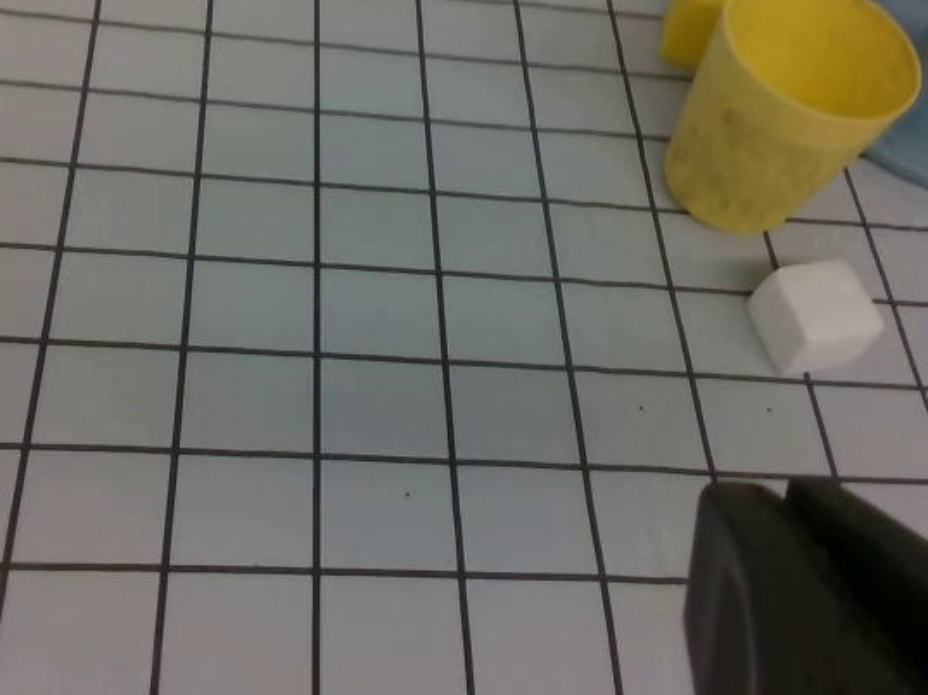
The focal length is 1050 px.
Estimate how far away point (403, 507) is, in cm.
37.9
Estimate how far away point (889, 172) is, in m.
0.51
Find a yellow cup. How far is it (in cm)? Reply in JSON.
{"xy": [807, 71], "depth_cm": 46.6}
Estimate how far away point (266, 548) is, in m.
0.36
